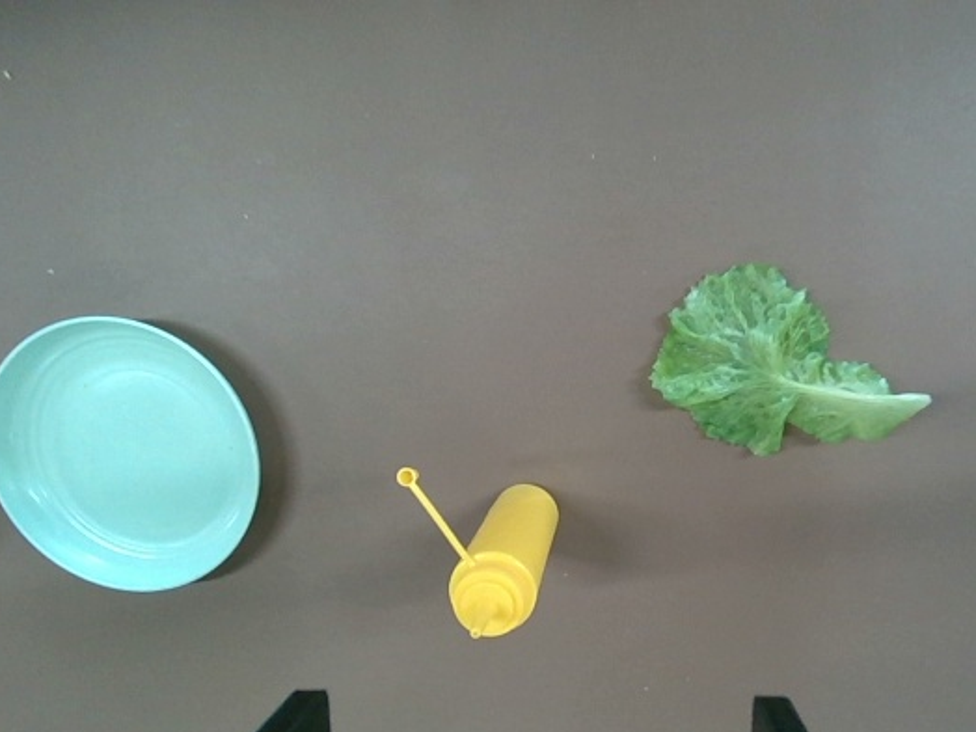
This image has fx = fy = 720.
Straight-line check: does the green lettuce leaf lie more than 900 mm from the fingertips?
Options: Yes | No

No

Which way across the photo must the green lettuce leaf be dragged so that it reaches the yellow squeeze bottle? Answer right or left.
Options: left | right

left

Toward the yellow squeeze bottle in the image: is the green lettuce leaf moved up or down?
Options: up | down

down

